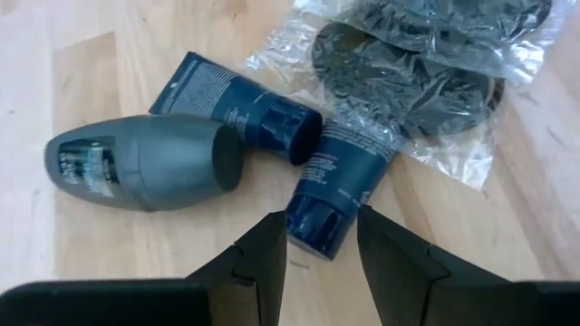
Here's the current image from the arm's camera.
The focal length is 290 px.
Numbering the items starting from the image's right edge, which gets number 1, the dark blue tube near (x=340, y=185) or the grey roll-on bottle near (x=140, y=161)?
the dark blue tube
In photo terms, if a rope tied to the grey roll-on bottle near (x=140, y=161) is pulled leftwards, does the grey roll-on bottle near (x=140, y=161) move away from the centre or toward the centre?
away from the centre
